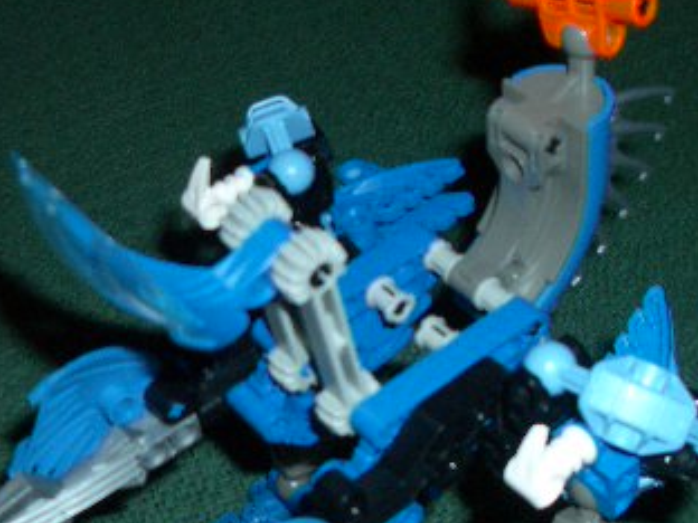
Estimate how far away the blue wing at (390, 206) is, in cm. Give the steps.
Edges: (326, 225), (466, 191)
Real span ≈ 3.2 cm
Span in pixels = √((466 - 326)² + (225 - 191)²) = 144 px
Focal length ≈ 1450 px
Distance from the camera = focal length × real span / span in pixels = 1450 × 3.2 / 144 = 32.2 cm
